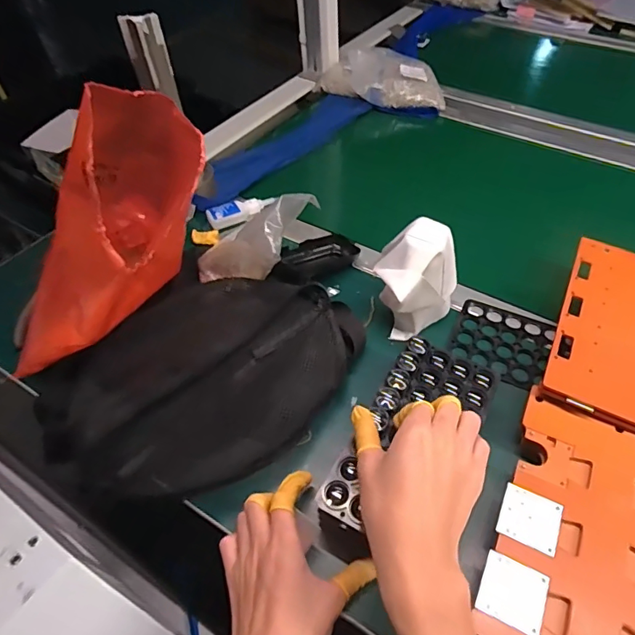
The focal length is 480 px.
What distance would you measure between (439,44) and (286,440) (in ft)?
4.075

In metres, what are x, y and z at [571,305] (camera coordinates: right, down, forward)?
(0.281, -0.014, 0.501)

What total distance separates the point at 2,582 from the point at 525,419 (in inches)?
19.28

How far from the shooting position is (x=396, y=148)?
0.902 metres

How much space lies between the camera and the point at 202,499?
442 mm

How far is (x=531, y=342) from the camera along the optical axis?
0.539 m

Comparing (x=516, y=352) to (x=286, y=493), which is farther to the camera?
(x=516, y=352)

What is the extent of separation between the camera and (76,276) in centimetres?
45.8

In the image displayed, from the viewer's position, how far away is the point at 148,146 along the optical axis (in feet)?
1.757

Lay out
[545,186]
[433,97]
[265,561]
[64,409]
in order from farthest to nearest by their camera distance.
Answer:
1. [433,97]
2. [545,186]
3. [64,409]
4. [265,561]

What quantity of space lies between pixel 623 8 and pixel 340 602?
59.08 inches

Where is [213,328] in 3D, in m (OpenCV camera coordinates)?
(-0.110, 0.010, 0.530)

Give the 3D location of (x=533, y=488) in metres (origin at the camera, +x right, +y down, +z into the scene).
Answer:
(0.191, 0.149, 0.407)

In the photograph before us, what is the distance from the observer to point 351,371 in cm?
53.2

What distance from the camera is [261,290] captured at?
57.5cm

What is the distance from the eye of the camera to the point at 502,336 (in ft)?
1.800

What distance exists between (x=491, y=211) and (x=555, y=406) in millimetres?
464

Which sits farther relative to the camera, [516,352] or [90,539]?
[90,539]

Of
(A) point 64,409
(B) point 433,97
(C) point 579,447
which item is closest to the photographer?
(C) point 579,447

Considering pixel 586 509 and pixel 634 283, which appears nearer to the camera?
pixel 586 509

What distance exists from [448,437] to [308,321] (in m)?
0.230

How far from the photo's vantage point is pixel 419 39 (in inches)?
43.54
